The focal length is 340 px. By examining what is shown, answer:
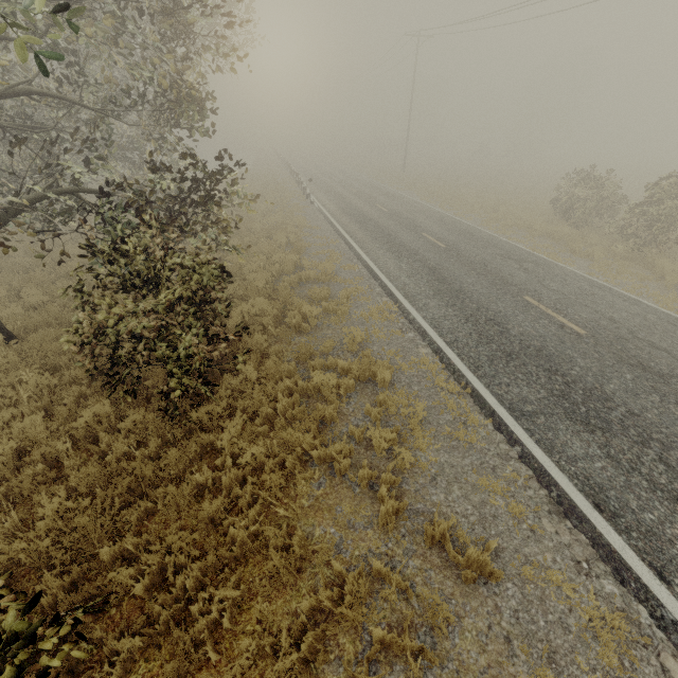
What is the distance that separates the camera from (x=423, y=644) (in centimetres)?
343

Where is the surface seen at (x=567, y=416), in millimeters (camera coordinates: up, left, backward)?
(-1410, -4133, -6137)

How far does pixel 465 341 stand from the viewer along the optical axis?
8.31m

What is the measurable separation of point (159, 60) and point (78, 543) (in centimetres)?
908

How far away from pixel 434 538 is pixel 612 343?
6954 mm

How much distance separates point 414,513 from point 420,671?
5.47 feet

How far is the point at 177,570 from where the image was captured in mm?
4215

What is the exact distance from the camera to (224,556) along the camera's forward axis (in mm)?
4305

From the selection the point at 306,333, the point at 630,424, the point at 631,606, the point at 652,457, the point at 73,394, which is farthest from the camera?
the point at 306,333

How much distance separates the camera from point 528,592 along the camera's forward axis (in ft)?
13.1

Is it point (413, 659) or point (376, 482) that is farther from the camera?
point (376, 482)

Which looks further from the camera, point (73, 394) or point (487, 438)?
point (73, 394)

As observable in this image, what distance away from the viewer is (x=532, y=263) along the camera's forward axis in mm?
13102

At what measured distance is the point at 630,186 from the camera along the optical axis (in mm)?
29000

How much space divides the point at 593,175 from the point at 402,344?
16.9 metres

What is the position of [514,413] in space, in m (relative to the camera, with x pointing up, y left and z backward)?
(-1.38, -3.24, -6.27)

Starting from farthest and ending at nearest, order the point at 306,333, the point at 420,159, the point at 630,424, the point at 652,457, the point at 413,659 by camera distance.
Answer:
1. the point at 420,159
2. the point at 306,333
3. the point at 630,424
4. the point at 652,457
5. the point at 413,659

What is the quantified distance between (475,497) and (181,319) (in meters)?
5.48

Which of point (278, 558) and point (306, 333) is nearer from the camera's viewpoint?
point (278, 558)

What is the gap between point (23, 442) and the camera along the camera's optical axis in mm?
5570

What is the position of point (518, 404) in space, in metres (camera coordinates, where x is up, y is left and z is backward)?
(-1.24, -3.42, -6.46)

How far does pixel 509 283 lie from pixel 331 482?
9223mm
